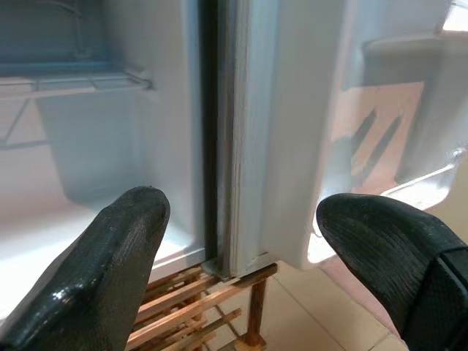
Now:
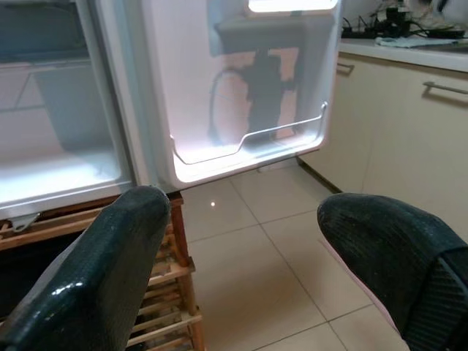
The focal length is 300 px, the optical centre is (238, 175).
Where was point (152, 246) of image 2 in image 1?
on the gripper
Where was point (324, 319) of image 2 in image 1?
out of view
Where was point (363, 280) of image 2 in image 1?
on the gripper
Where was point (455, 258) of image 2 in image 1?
on the gripper
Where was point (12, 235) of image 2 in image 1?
out of view
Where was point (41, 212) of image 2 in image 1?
hidden
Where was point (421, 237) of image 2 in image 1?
on the gripper
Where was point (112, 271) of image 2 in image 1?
on the gripper
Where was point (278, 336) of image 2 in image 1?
out of view
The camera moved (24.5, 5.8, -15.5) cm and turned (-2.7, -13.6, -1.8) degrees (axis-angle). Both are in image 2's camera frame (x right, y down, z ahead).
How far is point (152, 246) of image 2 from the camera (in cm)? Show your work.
Match in image 1: it moves with the camera, so can't triangulate
Depth: about 8.8 cm
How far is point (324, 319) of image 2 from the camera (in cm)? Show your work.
Match in image 1: out of view, so can't triangulate
Depth: about 95.7 cm
